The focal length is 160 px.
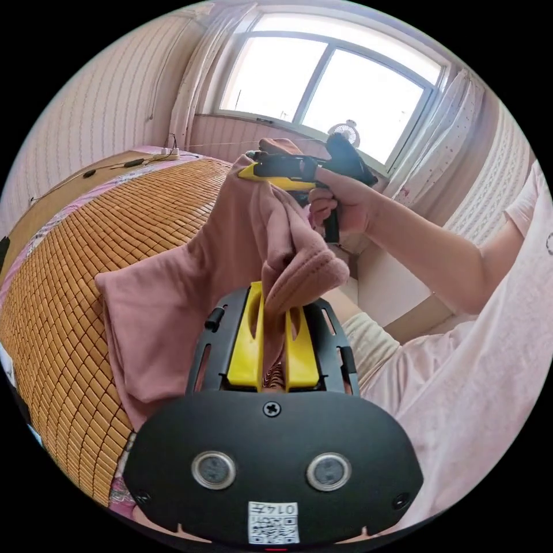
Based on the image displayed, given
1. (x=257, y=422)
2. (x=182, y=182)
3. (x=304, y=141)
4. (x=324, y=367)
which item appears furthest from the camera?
(x=304, y=141)

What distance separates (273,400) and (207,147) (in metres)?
2.165

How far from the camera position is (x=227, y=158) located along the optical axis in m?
1.386

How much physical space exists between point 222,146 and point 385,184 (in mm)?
1685

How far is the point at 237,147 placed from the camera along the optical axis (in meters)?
1.289

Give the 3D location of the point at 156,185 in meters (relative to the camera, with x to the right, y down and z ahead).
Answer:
(-0.572, -0.447, 0.545)

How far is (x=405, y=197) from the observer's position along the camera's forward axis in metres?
1.001

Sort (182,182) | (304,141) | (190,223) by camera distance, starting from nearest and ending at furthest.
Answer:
(190,223) → (182,182) → (304,141)

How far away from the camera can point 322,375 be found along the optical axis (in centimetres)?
6.2

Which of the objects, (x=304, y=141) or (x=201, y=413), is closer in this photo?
(x=201, y=413)

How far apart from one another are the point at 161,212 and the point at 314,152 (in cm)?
134.4

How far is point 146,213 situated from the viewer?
0.421m

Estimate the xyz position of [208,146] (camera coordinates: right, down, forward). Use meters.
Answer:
(-0.781, -1.502, 1.326)

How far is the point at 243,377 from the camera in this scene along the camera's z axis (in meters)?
0.061

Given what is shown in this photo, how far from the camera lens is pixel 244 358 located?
68mm

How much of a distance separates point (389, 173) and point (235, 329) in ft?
5.997

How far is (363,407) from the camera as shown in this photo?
44mm

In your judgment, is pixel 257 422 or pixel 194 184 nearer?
pixel 257 422

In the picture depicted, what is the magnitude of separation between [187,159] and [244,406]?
1.392 metres

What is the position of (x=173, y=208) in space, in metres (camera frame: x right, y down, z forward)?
(-0.380, -0.263, 0.478)

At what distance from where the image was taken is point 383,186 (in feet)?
3.787

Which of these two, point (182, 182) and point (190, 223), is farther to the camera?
point (182, 182)

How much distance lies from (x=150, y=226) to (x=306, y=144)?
1411 mm
